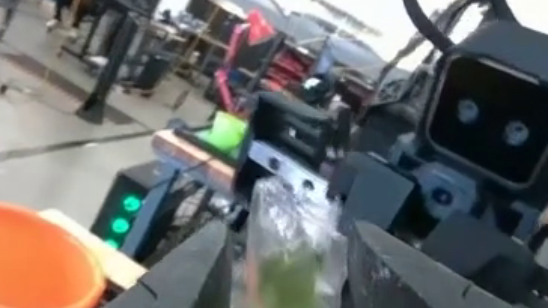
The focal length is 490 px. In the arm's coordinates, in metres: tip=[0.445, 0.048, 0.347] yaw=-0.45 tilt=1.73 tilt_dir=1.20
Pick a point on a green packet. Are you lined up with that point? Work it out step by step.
Green packet: pixel (283, 286)
Spot straight below the gripper: (281, 270)
Gap right in the picture ≈ 0.003 m
Gap up in the picture ≈ 0.001 m
Picture right, in the arm's axes = (cos(yaw), sin(yaw)) = (cos(-0.45), sin(-0.45)) = (0.900, -0.435)
Picture up, in the arm's axes = (-sin(yaw), cos(yaw)) = (0.435, 0.900)
Move = gap right * picture right + gap up * picture up = 0.003 * (0.900, -0.435) + 0.001 * (0.435, 0.900) = (0.003, 0.000) m
Goal = tip + move = (0.445, 0.048) + (0.003, 0.000) = (0.448, 0.048) m
Distance to move = sqrt(0.003^2 + 0.000^2) = 0.003 m
Lined up (within 0.02 m)? 0.003 < 0.02, so yes
